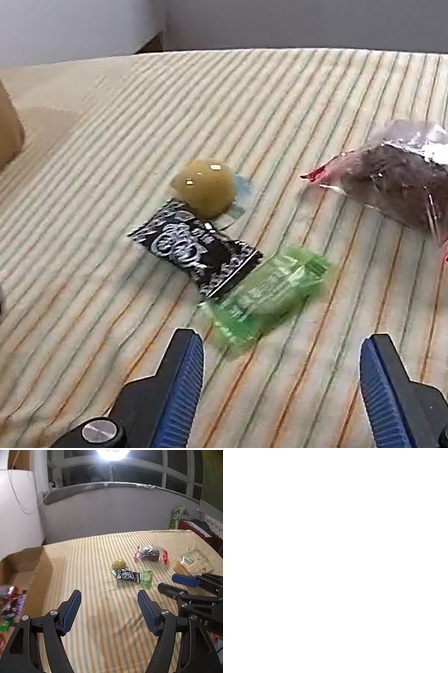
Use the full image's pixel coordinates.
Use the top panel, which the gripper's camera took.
[request] Estimate depth: the green packet at column 270, row 296. Report lengths in centimetres. Digits only.
[reply] 16.5
[request] How wide is the yellow-green round jelly at column 203, row 184 where the fingers would close on it in centimetres? Digits only.
[reply] 2.7
[request] What's the overall length of the green packet at column 270, row 296 in centimetres? Digits only.
[reply] 4.9
